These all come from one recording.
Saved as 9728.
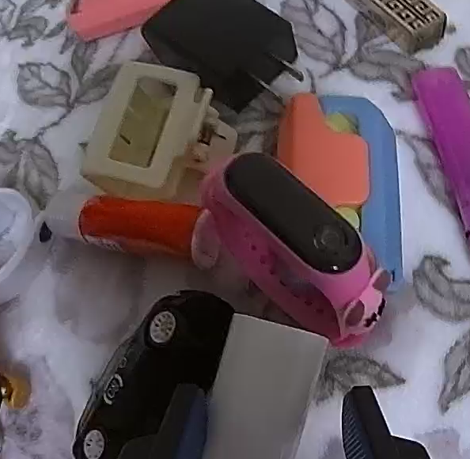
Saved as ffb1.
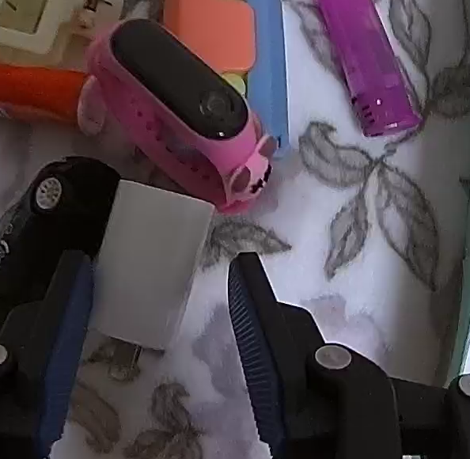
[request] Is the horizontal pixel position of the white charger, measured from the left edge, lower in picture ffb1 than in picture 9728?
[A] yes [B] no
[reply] [A]
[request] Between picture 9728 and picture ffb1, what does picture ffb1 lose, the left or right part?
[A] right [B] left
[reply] [B]
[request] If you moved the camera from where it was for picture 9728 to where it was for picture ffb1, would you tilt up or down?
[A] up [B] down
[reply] [B]
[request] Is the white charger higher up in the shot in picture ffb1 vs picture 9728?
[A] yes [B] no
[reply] [A]
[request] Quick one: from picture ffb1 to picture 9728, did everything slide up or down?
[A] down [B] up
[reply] [A]
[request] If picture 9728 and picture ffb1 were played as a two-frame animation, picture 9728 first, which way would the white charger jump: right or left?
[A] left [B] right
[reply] [A]
